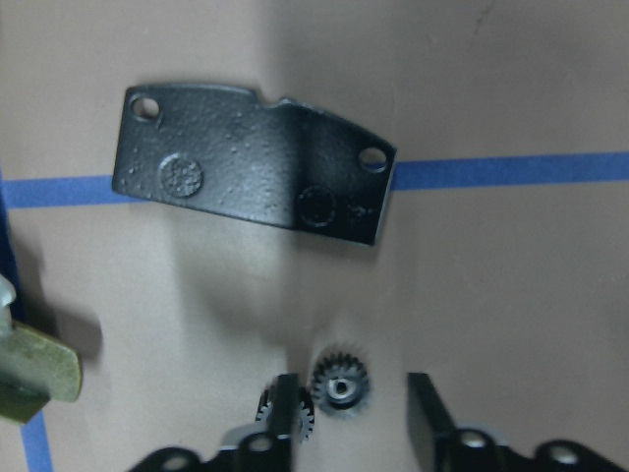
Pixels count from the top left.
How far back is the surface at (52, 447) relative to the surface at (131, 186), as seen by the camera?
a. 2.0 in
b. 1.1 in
b
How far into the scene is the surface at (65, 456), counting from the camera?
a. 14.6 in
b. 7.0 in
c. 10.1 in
b
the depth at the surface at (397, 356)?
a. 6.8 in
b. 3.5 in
a
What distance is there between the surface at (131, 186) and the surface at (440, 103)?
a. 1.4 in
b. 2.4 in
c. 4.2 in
c
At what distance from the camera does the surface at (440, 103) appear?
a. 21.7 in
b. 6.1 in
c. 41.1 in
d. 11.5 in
b
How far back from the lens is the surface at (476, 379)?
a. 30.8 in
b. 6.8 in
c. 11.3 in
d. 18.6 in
b
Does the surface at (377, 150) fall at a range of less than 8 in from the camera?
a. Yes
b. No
a
